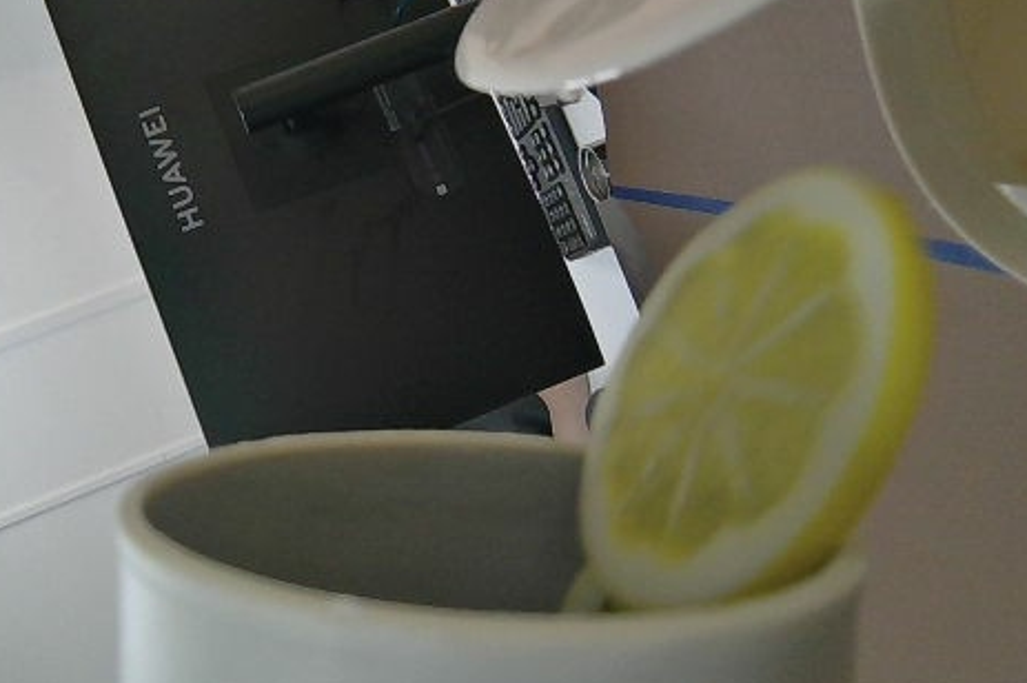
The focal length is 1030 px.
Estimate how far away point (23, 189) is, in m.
2.44
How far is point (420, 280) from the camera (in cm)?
80.9
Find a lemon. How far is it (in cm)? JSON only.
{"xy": [757, 404], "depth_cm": 12.5}
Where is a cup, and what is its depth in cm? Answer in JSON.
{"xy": [349, 648], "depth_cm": 8.6}
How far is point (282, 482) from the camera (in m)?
0.15
